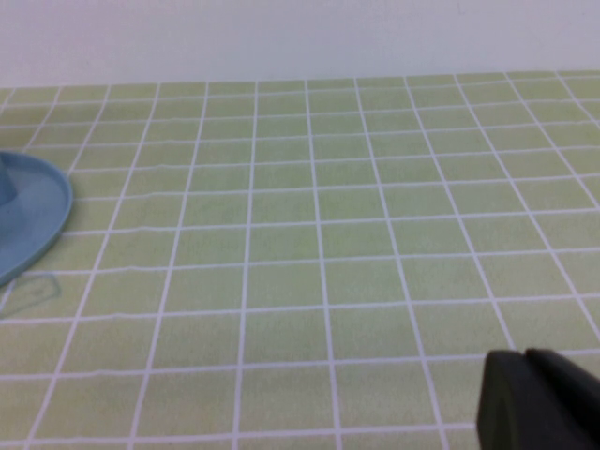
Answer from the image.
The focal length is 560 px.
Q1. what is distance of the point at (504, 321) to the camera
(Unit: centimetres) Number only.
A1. 32.4

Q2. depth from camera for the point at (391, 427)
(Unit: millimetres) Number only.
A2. 276

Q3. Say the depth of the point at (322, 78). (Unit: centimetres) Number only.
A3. 54.9

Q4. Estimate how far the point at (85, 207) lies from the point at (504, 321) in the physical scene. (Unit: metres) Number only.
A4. 0.292

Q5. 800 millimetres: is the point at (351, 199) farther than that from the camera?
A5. nope

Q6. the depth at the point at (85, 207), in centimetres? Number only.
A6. 41.2

